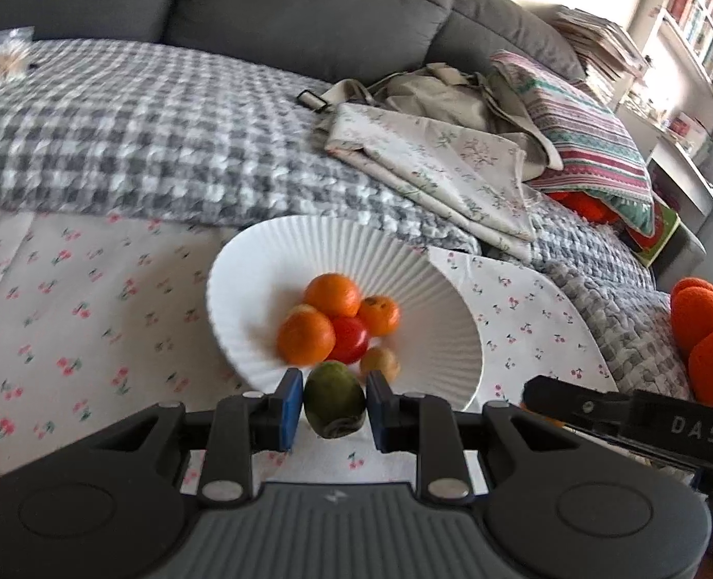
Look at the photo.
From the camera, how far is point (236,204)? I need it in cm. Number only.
34.0
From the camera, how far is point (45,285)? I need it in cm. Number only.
22.6
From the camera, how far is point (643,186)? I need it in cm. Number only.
58.8
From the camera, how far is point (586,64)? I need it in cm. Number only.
90.2
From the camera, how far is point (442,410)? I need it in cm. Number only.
9.5
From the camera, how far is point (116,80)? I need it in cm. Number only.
38.1
